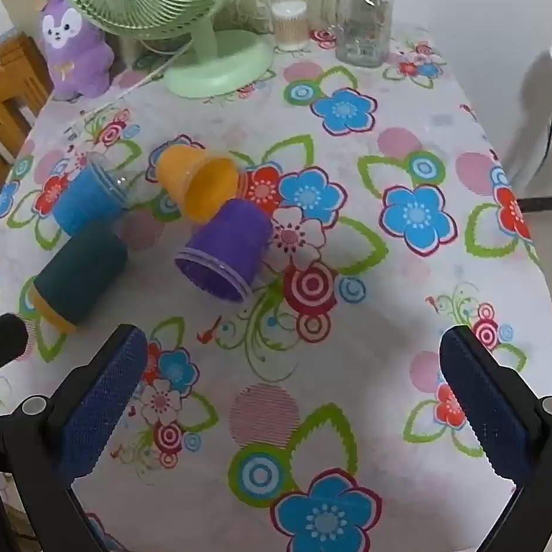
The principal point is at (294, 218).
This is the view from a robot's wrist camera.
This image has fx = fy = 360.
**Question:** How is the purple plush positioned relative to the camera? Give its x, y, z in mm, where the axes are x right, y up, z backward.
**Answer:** (-349, 278, -466)

